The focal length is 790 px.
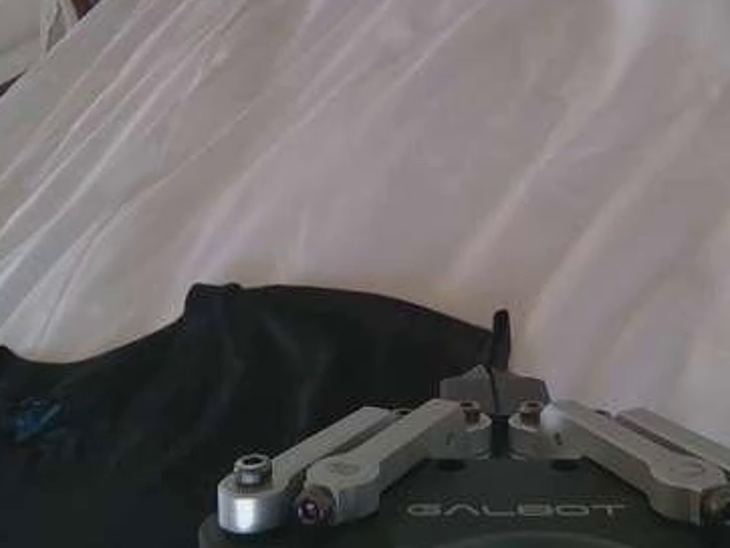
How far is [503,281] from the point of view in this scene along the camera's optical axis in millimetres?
338

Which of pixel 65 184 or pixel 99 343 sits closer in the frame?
pixel 99 343

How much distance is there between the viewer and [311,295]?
392 millimetres

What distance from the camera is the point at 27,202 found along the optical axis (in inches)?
29.40

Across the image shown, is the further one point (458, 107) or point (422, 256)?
point (458, 107)

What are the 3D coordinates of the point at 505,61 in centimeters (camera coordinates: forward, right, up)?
(46.5, 8.5, 12.9)

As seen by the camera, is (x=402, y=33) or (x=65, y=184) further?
(x=65, y=184)

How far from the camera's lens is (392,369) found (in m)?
0.333

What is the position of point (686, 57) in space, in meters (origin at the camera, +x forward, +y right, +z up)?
(0.367, 0.158, 0.106)

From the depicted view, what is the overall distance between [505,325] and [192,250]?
0.240 meters

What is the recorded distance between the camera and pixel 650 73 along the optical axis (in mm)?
376

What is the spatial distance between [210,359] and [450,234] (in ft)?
0.429

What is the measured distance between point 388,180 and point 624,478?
314mm

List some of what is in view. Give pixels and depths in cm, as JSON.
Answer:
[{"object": "black fabric", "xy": [119, 468], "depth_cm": 37.1}]

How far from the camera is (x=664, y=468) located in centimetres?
12.8

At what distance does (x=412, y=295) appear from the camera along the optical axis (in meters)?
0.362

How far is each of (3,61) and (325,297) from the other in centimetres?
348.1

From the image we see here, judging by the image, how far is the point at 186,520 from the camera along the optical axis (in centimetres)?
32.4
